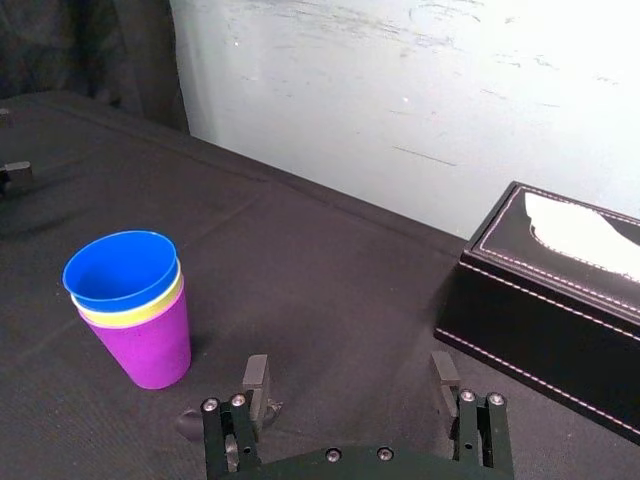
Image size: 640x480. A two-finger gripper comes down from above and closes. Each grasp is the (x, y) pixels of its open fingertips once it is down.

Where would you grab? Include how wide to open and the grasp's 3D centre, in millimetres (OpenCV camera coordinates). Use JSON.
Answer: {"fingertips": [[61, 323], [199, 273]], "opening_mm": 85, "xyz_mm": [-121, 32, 251]}

